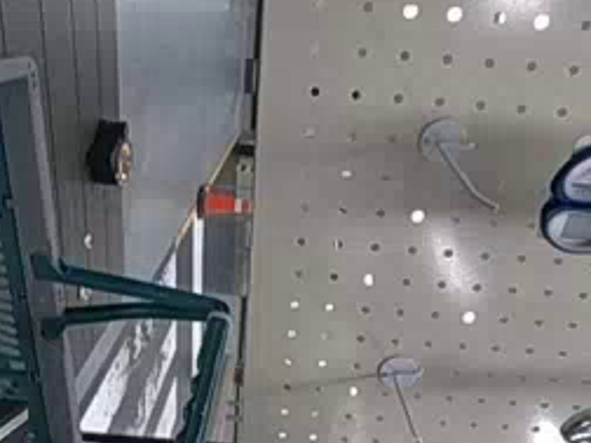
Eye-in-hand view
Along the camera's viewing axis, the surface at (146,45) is 1.572 metres out.
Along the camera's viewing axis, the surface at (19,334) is 0.331 metres out.
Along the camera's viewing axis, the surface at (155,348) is 3.903 metres out.
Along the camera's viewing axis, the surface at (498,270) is 0.408 metres out.
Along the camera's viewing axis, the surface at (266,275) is 0.412 metres out.
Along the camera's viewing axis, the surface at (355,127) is 0.362 metres out.
